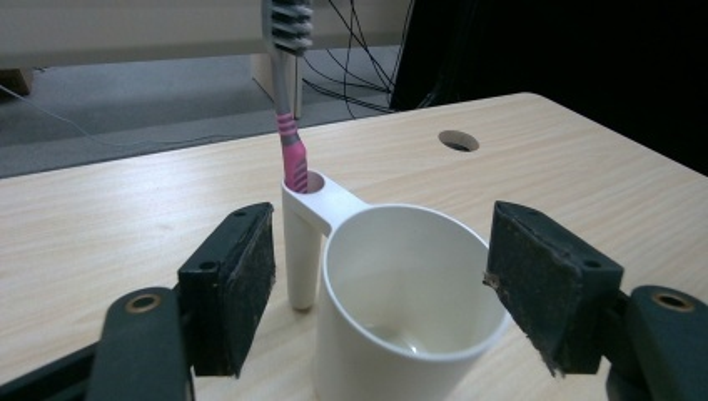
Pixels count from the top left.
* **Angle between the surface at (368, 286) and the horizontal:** 88°
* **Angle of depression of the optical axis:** 39°
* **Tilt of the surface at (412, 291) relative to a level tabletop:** 89°
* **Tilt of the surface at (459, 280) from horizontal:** 87°
